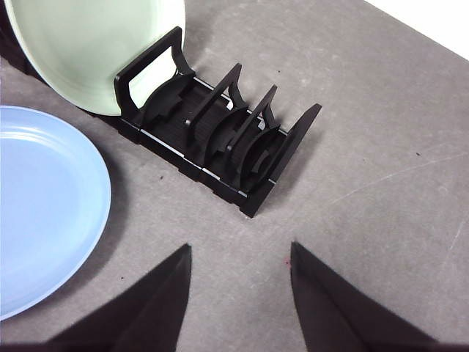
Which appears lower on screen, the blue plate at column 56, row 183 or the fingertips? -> the fingertips
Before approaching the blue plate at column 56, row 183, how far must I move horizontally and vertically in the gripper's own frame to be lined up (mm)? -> left 173 mm, down 48 mm
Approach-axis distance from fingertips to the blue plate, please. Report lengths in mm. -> 183 mm
